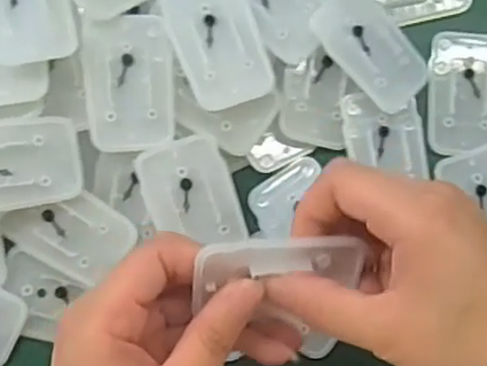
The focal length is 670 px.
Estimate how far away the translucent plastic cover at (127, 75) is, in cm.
34.8
